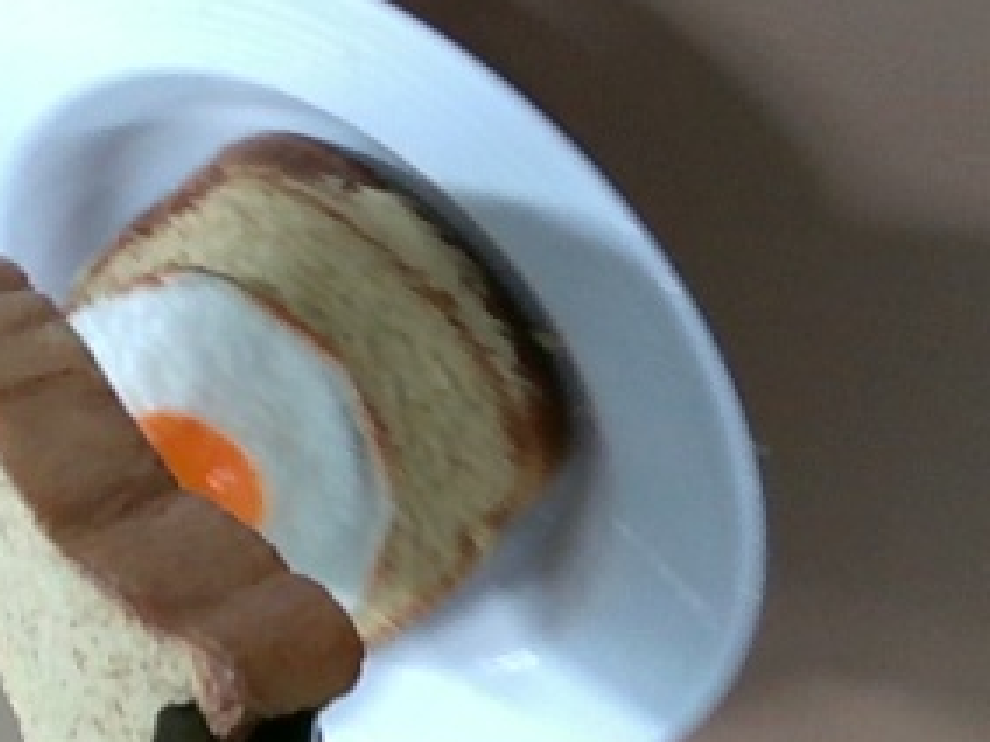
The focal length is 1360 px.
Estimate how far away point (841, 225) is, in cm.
23.6
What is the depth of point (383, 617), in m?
0.274
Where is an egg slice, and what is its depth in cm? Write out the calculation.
Location: (253, 414)
Opposite edges: (98, 301), (390, 517)
Size in the image = sqrt((390 - 98)^2 + (517 - 301)^2) = 363 px
Physical size: about 7.4 cm
Distance from the camera = focal length * physical size / size in the image = 1360 * 7.4 / 363 = 27.7 cm
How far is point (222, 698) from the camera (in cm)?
14.9
